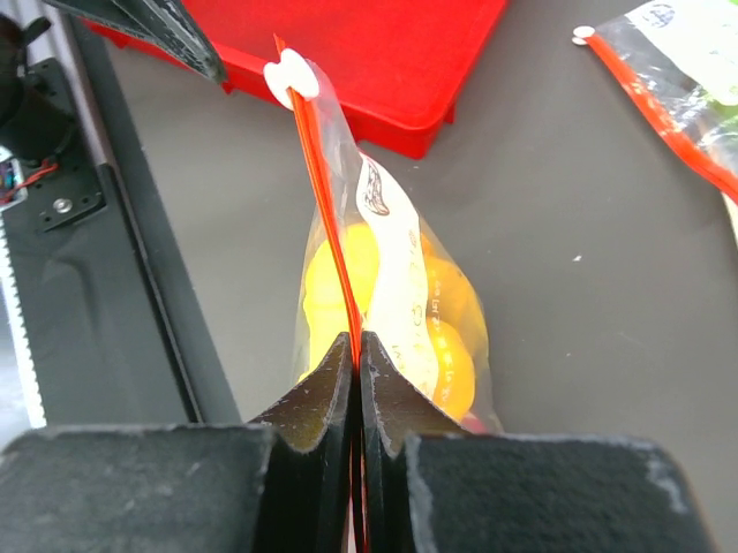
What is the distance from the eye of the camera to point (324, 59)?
0.44 metres

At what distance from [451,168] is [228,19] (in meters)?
0.29

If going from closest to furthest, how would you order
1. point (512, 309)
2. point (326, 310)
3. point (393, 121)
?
point (326, 310)
point (393, 121)
point (512, 309)

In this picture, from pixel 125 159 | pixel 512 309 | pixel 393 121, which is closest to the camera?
pixel 393 121

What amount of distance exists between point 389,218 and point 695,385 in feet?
0.95

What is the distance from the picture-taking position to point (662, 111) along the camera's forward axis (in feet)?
1.17

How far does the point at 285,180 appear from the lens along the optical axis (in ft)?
1.37

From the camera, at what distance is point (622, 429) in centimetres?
32.6

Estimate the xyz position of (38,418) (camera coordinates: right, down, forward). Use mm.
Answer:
(-281, 118, 380)

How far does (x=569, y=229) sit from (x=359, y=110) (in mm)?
195

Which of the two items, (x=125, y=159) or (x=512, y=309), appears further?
(x=125, y=159)

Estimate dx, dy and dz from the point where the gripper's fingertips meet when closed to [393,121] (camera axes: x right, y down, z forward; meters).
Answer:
(0.022, -0.136, 0.179)

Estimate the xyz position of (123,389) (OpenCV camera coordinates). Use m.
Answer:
(-0.206, 0.092, 0.377)

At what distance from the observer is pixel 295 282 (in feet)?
1.28

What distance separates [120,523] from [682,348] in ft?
1.30

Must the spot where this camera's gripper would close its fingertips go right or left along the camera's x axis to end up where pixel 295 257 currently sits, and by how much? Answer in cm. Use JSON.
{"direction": "left", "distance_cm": 6.0}

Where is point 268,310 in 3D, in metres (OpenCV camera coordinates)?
(-0.086, 0.026, 0.386)

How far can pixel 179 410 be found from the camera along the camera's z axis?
368 millimetres

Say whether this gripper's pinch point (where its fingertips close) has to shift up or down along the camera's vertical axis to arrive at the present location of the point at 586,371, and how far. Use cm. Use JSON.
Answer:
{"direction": "down", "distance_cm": 4.9}

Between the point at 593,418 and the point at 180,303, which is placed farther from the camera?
the point at 180,303

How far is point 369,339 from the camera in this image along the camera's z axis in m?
0.14

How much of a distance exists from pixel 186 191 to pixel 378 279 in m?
0.32

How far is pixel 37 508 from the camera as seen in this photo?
30mm

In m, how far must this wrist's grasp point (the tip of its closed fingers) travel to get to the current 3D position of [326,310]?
0.04

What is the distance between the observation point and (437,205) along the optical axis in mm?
391

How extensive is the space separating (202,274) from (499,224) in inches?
10.37

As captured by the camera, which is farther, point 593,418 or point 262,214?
point 262,214
